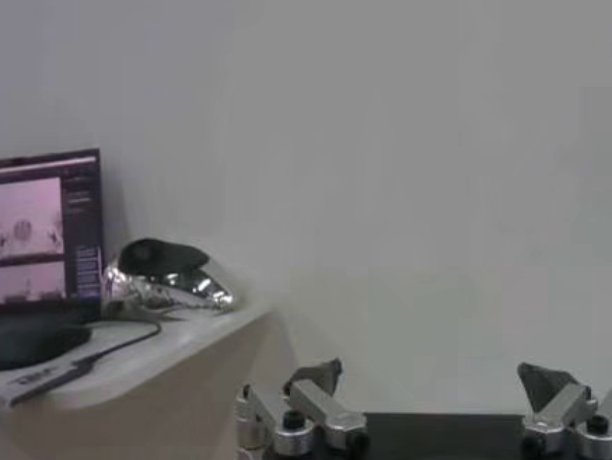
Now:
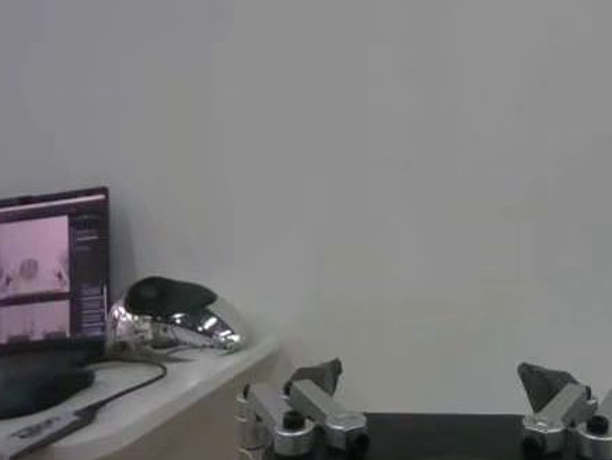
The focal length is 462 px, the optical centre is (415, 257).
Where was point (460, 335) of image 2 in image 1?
[448, 298]
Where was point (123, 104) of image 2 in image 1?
[112, 64]
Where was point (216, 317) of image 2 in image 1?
[209, 278]
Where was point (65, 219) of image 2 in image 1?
[57, 181]
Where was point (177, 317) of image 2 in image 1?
[170, 278]
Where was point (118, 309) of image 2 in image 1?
[112, 270]
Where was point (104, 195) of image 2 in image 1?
[95, 157]
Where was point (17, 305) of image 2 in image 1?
[12, 265]
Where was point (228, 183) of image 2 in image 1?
[220, 145]
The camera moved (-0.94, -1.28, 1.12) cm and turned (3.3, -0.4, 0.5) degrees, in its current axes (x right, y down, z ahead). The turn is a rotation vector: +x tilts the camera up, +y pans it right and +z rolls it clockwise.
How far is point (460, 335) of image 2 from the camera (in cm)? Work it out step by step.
Match in image 1: (448, 298)
Lens distortion: small
Without the rotation = (448, 298) rotated by (-3.3, 0.4, -0.5) degrees = (452, 325)
Disparity in y = 325 - 335 = -10 px
Pixels from centre = 325 - 257 = 68 px
Depth = (focal length · move down - pixels from centre · move ahead) / disparity = (462 · (-1.28) - 68 · 1.12) / (-10) = (-591.36 - 76.16) / (-10) = -667.52 / (-10) = 66.8 cm
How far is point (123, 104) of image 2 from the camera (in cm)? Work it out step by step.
Match in image 1: (112, 64)
Lens distortion: small
Without the rotation = (112, 64) rotated by (-3.3, 0.4, -0.5) degrees = (122, 98)
Disparity in y = 98 - 104 = -6 px, too small to triangulate
Estimated depth ≈ 72.8 cm
